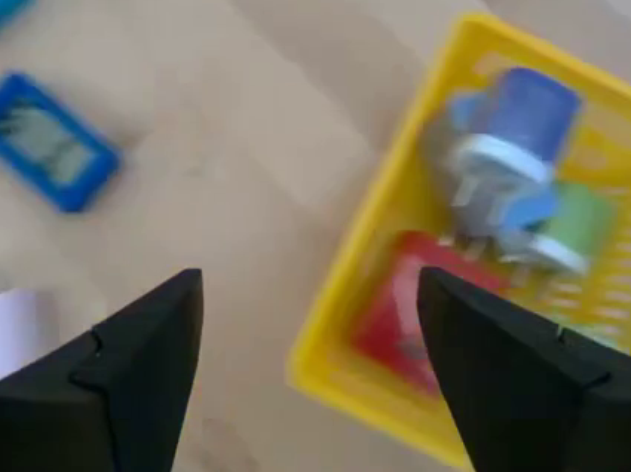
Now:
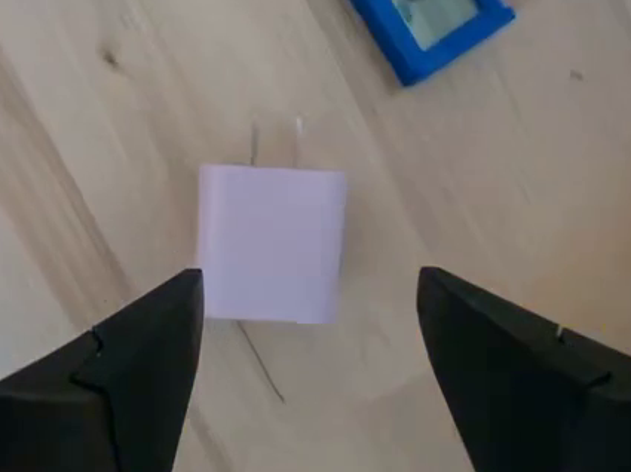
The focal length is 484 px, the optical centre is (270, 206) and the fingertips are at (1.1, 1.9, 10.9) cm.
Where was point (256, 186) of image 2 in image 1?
out of view
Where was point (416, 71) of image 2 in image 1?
[70, 202]
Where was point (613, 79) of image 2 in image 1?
[223, 166]
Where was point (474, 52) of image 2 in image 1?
[112, 179]
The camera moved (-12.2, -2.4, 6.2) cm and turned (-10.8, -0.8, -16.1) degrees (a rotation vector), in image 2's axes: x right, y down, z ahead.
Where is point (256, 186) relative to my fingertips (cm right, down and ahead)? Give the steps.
Same point in image 1: out of view, so can't triangulate
Depth ≈ 13.0 cm
Right of the camera = (x - centre x) · depth / focal length = (256 - 270) · 13.0 / 484 = -0.4 cm
Down from the camera = (y - centre y) · depth / focal length = (186 - 206) · 13.0 / 484 = -0.5 cm
From the fingertips = (right, down, depth) - fingertips = (-0.4, -0.5, 13.0) - (1.1, 1.9, 10.9) = (-1.5, -2.4, 2.1) cm
Between the fingers? no
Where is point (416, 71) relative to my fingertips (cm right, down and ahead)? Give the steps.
Same point in image 1: (70, 202)
Lens distortion: small
With the camera's turn undone = (70, 202) rotated by (10.8, 0.8, 16.1) degrees = (94, 55)
Parallax in x = 94 - 416 = -322 px
Pixels from centre = 94 - 270 = -176 px
Depth = (focal length · move right - pixels from centre · move ahead) / parallax = (484 · (-12.2) - (-176) · 6.2) / (-322) = (-5904.8 - (-1091.2)) / (-322) = -4813.6 / (-322) = 14.9 cm
Right of the camera = (x - centre x) · depth / focal length = (416 - 270) · 14.9 / 484 = 4.5 cm
Down from the camera = (y - centre y) · depth / focal length = (71 - 206) · 14.9 / 484 = -4.2 cm
From the fingertips = (right, down, depth) - fingertips = (4.5, -4.2, 14.9) - (1.1, 1.9, 10.9) = (3.4, -6.1, 4.0) cm
Between the fingers? no
